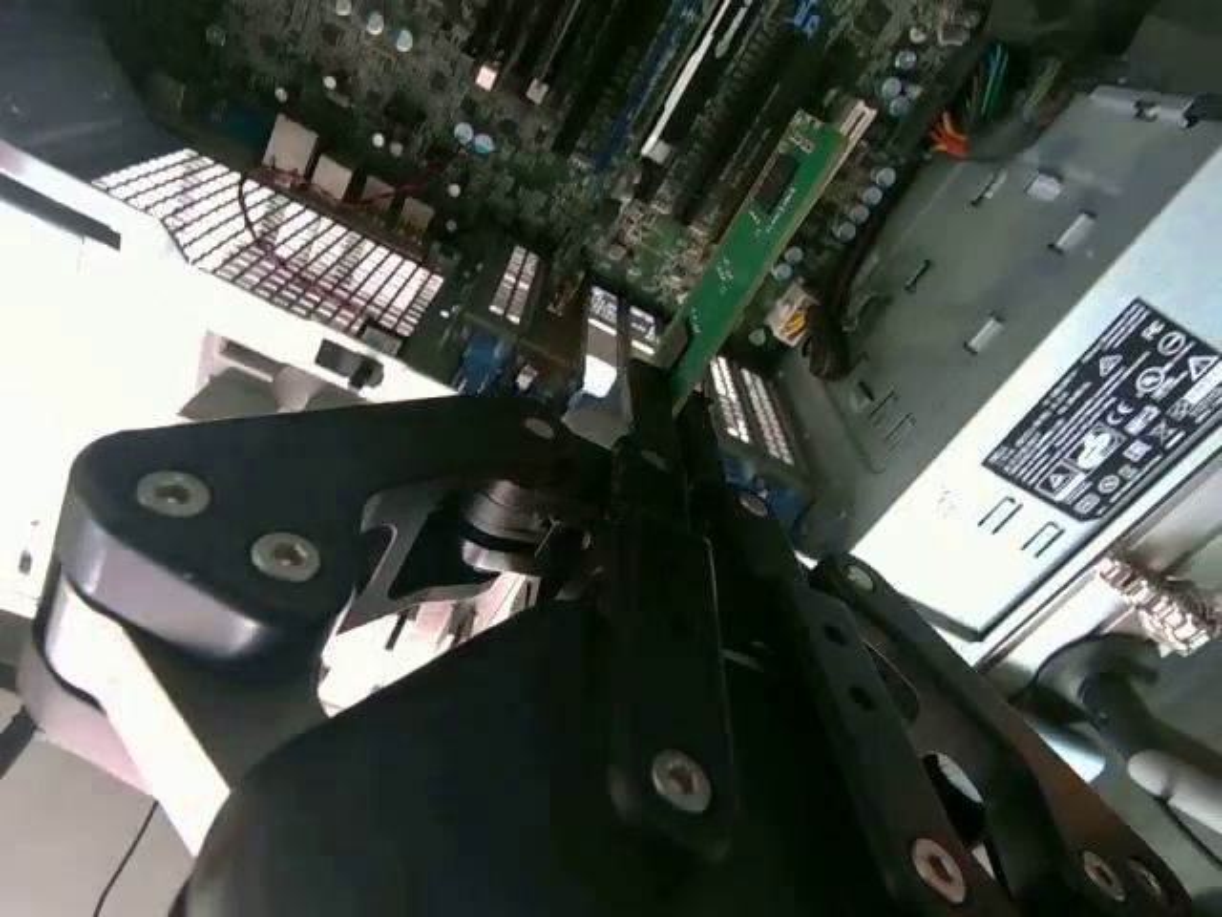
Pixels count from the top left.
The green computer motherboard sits 0.331m from the camera.
